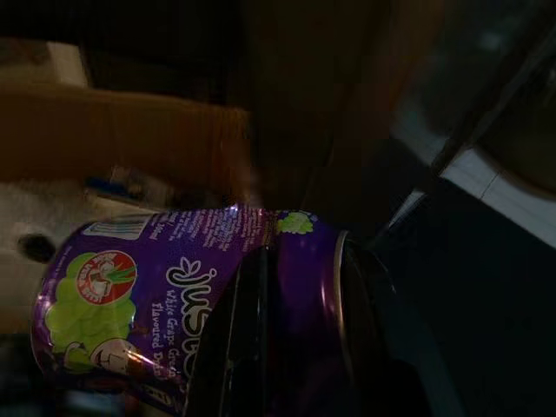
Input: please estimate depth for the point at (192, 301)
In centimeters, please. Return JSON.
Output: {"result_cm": 10.6}
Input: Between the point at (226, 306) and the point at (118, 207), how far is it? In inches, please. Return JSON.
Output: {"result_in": 14.7}
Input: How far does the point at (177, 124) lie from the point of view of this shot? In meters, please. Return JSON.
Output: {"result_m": 0.414}
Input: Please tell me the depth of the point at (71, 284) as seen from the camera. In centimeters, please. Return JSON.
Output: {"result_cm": 11.4}
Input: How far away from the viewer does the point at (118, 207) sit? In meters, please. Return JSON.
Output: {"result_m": 0.415}
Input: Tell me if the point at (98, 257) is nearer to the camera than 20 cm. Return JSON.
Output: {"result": true}
